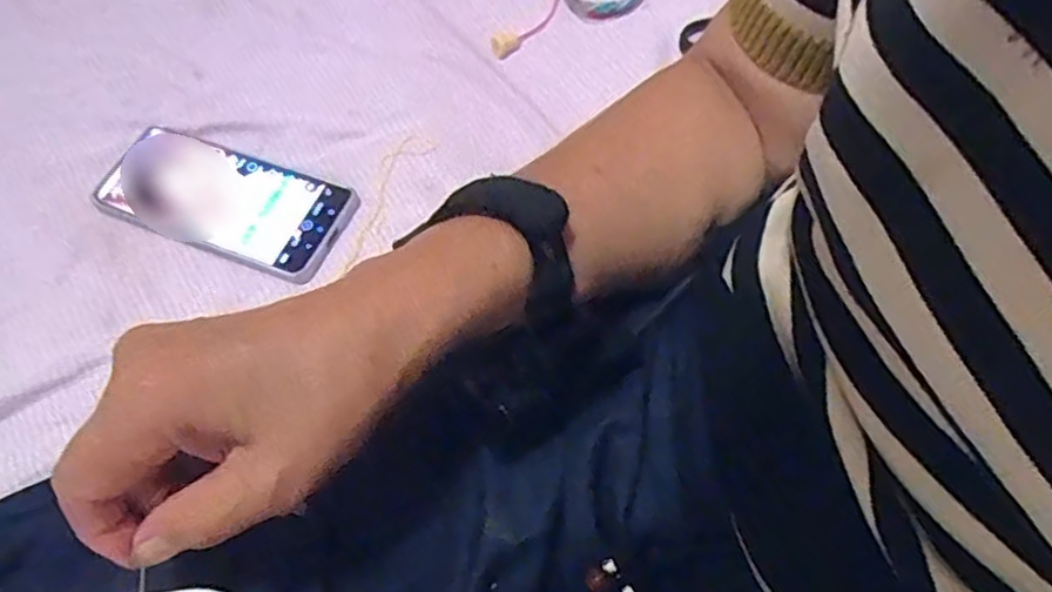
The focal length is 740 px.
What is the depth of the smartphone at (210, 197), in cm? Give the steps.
Opposite edges: (116, 163), (336, 241)
Real span across the view ≈ 15.1 cm
Apparent span = √((336 − 116)² + (241 − 163)²) = 233 px
Depth = focal length × real span / apparent span = 740 × 15.1 / 233 = 48.0 cm
